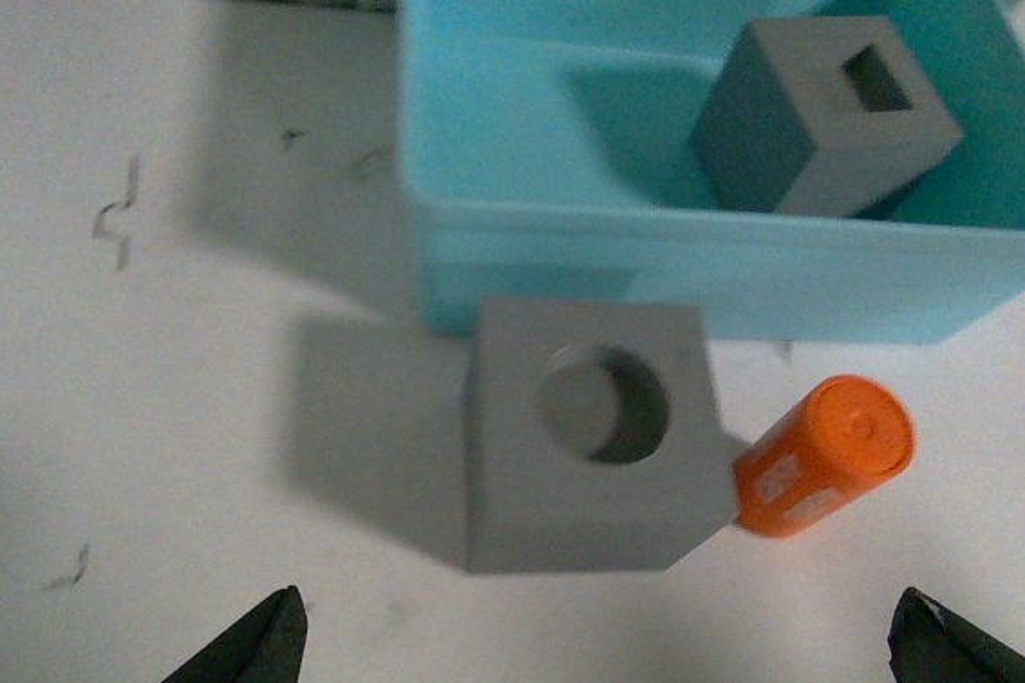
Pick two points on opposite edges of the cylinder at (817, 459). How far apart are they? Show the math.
Physical span ≈ 4.4 cm
Opposite edges: (788, 413), (846, 505)
Apparent span = √((846 - 788)² + (505 - 413)²) = 109 px
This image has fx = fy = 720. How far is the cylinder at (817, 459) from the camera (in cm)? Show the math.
Depth = focal length × physical span / apparent span = 720 × 4.4 / 109 = 29.1 cm
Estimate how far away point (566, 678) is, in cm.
30.1
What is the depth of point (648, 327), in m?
0.281
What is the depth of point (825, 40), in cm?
37.4
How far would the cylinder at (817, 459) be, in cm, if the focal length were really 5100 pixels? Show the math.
Depth = focal length × physical span / apparent span = 5100 × 4.4 / 109 = 205.9 cm
